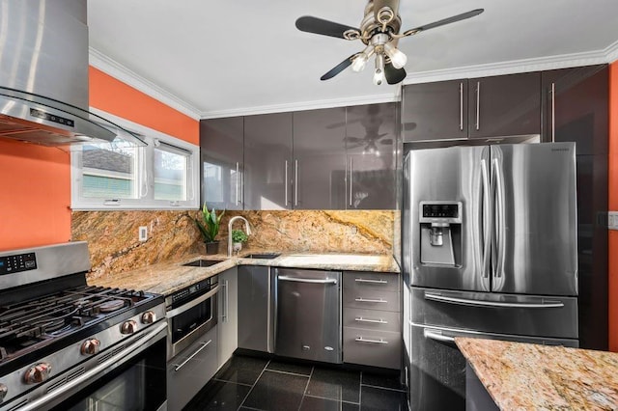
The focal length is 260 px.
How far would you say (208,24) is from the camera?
1.43 metres

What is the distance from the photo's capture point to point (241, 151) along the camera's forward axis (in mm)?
2682

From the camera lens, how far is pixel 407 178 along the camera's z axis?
1744mm

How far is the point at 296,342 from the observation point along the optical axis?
7.18ft

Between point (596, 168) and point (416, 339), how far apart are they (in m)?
1.64

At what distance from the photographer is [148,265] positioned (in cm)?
215

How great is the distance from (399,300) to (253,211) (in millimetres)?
1799

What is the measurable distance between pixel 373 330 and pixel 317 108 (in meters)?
2.04

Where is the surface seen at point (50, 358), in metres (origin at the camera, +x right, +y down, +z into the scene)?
(-0.94, 0.56, 0.93)

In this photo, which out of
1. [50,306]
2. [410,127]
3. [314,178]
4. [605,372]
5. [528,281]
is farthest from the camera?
[314,178]

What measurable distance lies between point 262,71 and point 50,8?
44.5 inches

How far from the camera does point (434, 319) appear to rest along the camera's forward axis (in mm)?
1597

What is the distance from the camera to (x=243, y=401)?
1.82m

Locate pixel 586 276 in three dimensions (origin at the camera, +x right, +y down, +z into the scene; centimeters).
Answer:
(181, 46, 167)

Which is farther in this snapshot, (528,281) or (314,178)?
(314,178)

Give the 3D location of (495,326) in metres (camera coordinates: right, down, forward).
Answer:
(1.10, 0.72, 1.51)

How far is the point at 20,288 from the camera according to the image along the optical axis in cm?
127

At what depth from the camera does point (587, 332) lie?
164cm

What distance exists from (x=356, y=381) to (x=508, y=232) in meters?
1.58

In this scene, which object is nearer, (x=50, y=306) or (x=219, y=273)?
(x=50, y=306)

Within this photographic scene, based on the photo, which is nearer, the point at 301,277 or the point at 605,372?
the point at 605,372

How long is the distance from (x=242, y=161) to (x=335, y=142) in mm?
989

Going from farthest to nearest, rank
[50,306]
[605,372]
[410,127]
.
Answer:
[410,127]
[50,306]
[605,372]
